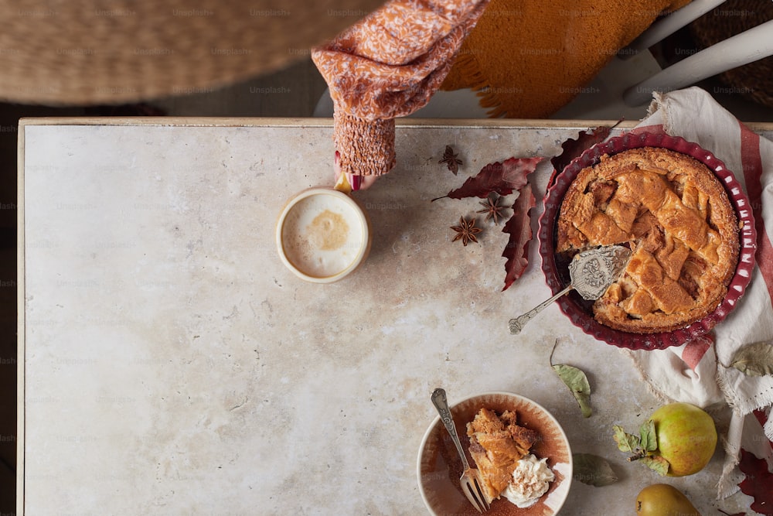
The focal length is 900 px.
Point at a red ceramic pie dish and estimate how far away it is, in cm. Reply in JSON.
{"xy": [575, 299], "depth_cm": 111.8}
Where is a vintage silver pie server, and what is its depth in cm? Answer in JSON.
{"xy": [585, 278], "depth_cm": 109.5}
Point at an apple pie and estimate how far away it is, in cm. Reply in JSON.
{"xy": [655, 237], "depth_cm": 110.1}
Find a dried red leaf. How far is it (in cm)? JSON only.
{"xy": [519, 236], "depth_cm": 118.5}
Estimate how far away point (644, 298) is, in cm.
109.4
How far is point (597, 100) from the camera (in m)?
1.320
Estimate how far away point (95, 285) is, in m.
1.189
